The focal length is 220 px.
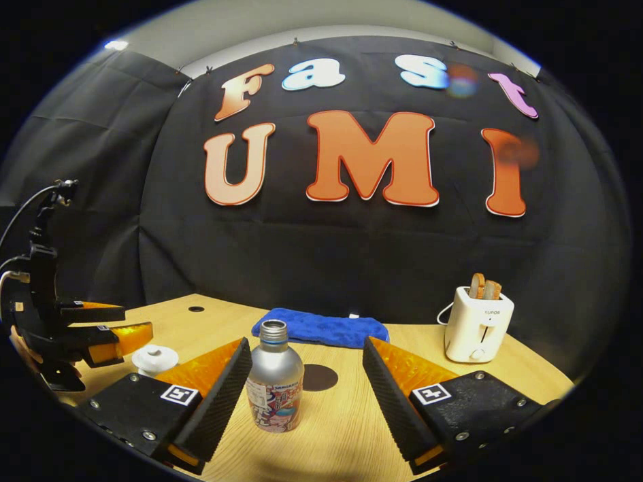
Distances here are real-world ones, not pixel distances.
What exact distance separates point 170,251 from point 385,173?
35.80 inches

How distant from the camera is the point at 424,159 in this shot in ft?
1.624

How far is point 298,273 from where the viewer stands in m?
0.639

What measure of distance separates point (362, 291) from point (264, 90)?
36.16 inches

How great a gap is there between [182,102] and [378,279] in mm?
1472

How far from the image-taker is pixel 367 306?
0.590 m

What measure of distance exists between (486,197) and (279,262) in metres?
0.639

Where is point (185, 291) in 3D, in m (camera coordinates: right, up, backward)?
(-0.590, -0.250, -0.794)

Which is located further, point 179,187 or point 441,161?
point 179,187

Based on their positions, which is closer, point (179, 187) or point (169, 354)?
point (169, 354)

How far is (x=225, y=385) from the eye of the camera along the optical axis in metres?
0.079

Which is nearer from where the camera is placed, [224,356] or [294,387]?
[224,356]

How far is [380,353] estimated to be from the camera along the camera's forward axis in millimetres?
116

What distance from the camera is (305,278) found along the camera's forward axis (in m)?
0.635

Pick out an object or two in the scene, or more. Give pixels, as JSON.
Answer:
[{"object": "water bottle", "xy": [273, 385]}]

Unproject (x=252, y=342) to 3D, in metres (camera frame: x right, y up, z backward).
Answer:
(-0.161, -0.278, -0.452)

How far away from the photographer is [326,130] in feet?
1.875

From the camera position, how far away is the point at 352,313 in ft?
1.981
